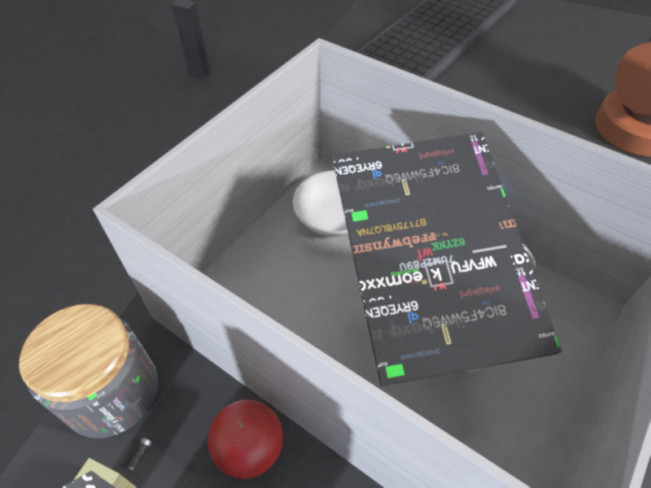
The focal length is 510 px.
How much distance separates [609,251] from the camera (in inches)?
19.59

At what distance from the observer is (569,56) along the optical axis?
2.697ft

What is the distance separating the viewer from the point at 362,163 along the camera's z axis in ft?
1.453

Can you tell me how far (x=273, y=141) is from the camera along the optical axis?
55.4cm

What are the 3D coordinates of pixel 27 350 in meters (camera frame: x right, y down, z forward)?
(-0.236, 0.084, 0.401)

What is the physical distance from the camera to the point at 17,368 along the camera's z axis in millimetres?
1274

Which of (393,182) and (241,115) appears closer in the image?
(393,182)

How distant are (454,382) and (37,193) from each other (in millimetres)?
1601

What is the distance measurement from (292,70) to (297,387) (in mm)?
319

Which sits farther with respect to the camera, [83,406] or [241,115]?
[241,115]

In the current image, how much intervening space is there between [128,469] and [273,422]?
0.137 m

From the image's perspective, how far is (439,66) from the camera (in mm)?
782

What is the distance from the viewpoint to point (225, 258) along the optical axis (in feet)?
1.876

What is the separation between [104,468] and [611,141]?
0.703 m

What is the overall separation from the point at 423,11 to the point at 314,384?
0.744 m

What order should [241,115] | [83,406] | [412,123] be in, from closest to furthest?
[83,406] → [241,115] → [412,123]

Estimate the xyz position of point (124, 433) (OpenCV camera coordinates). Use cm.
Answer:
(-18.1, 17.1, 45.6)

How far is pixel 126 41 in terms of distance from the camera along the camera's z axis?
2.203 meters

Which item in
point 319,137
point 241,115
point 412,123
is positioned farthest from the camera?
point 319,137

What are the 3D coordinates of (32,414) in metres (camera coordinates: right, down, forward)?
(-0.694, 0.404, 1.203)

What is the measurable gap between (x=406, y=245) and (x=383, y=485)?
0.203 meters

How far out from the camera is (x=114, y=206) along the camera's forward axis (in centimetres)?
40.5
